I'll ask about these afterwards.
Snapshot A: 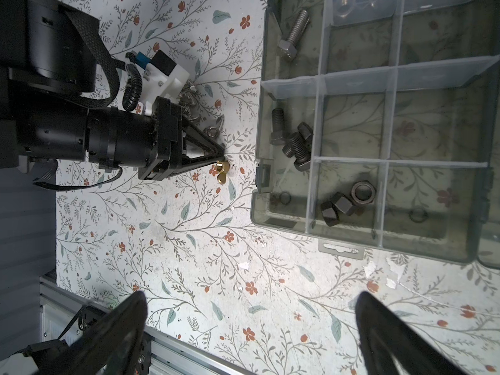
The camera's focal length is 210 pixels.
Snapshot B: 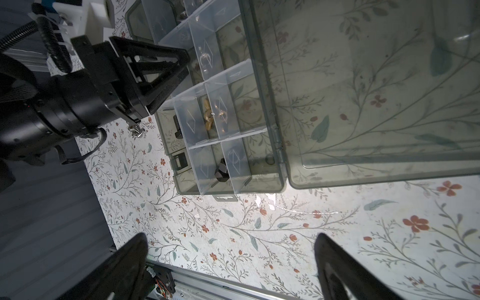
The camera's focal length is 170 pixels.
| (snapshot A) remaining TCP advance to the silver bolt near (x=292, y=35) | 235 mm |
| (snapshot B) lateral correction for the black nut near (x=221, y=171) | Left |
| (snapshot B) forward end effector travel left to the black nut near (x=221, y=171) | 171 mm |
